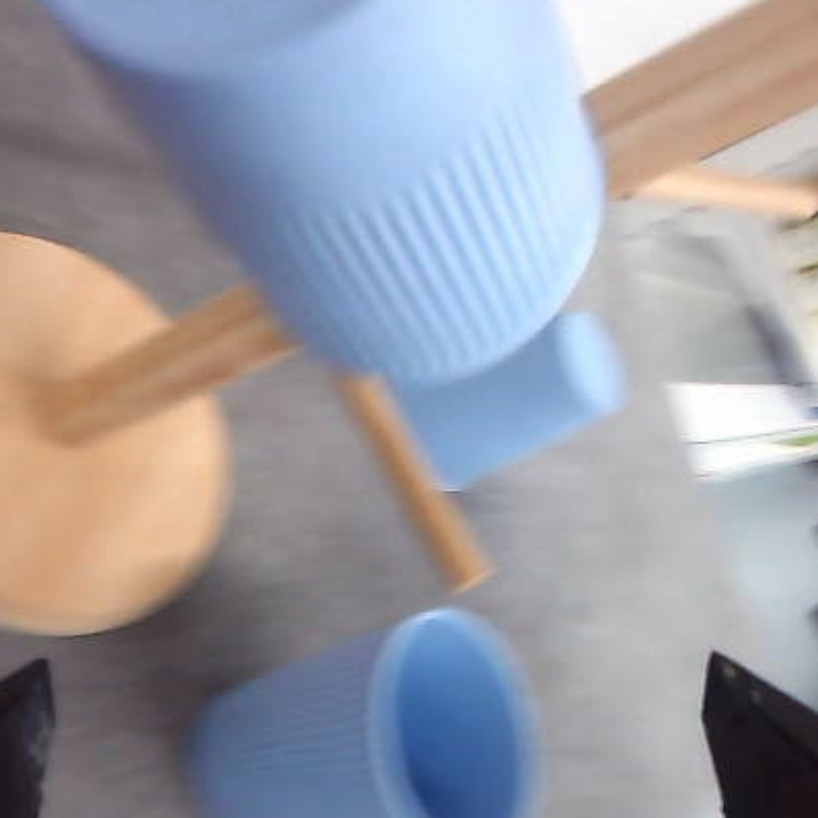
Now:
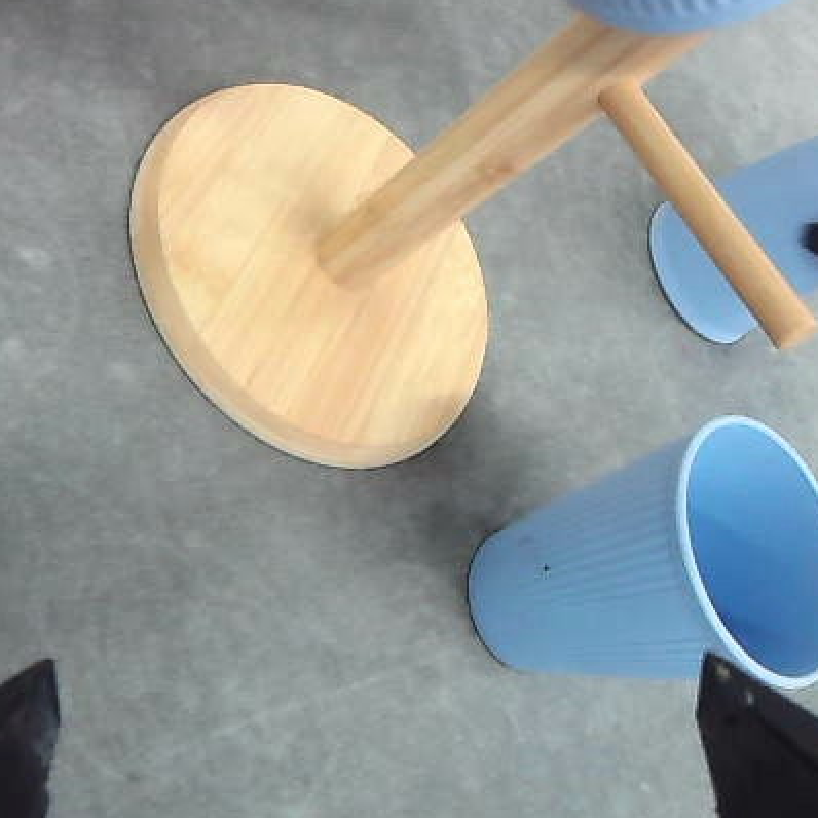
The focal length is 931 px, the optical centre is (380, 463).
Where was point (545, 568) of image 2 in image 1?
[259, 746]
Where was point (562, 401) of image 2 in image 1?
[295, 553]
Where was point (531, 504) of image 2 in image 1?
[254, 666]
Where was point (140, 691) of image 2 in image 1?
out of view
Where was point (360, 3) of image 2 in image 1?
[109, 152]
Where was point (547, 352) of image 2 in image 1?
[283, 504]
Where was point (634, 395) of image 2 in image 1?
[366, 544]
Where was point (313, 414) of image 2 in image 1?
[23, 584]
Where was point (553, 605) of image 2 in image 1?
[264, 785]
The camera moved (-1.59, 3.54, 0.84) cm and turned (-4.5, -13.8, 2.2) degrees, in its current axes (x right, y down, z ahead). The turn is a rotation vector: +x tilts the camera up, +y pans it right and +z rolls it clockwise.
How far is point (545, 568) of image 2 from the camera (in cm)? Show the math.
Same point in image 1: (259, 746)
Lens distortion: small
Without the rotation = (259, 746) rotated by (4.5, 13.8, -2.2) degrees = (494, 667)
Shift in y = 667 - 568 = 99 px
Pixels from centre = 667 - 463 = 204 px
Depth = (focal length · move down - pixels from centre · move ahead) / shift = (931 · 3.54 - 204 · 0.84) / 99 = (3295.74 - 171.36) / 99 = 3124.38 / 99 = 31.6 cm
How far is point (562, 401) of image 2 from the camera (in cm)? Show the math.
Same point in image 1: (295, 553)
Lens distortion: small
Without the rotation = (295, 553) rotated by (4.5, 13.8, -2.2) degrees = (523, 479)
Shift in y = 479 - 401 = 78 px
Pixels from centre = 479 - 463 = 16 px
Depth = (focal length · move down - pixels from centre · move ahead) / shift = (931 · 3.54 - 16 · 0.84) / 78 = (3295.74 - 13.44) / 78 = 3282.3 / 78 = 42.1 cm
